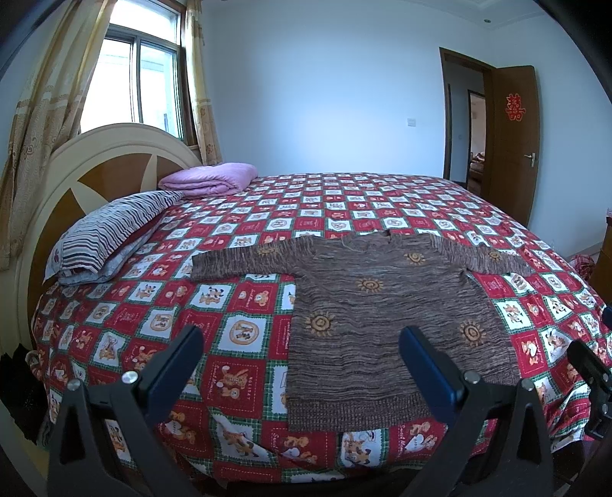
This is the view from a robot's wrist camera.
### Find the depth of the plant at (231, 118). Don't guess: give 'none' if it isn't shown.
none

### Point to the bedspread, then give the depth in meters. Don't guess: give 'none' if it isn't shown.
(237, 333), 0.37 m

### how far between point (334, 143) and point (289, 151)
0.47 m

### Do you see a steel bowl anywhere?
No

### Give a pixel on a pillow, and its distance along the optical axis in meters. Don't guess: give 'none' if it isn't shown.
(111, 229), 0.52 m

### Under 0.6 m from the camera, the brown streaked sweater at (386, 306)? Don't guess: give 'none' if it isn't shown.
Yes

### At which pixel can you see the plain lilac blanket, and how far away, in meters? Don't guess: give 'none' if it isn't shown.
(210, 180), 1.15 m

